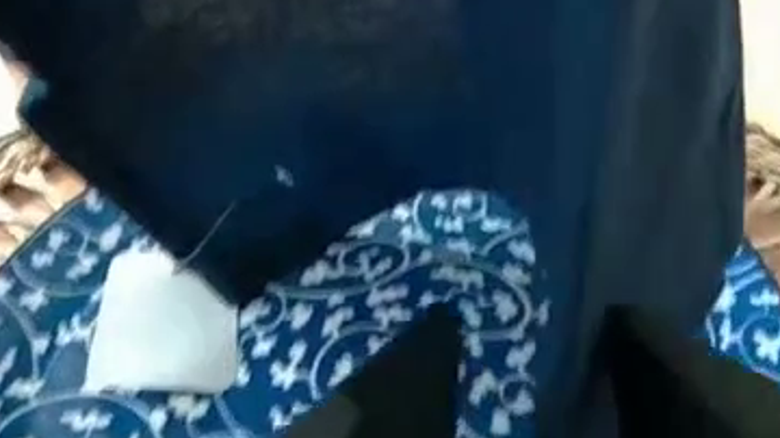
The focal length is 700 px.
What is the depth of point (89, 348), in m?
0.183
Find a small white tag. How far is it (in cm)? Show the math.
Position in the image: (163, 328)
Edge pixels: (95, 319), (236, 322)
Apparent size = sqrt((236 - 95)^2 + (322 - 319)^2) = 141 px
True size: about 3.8 cm
Depth = focal length * true size / apparent size = 700 * 3.8 / 141 = 18.9 cm
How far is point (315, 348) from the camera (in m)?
0.187
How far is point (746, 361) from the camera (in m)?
0.174
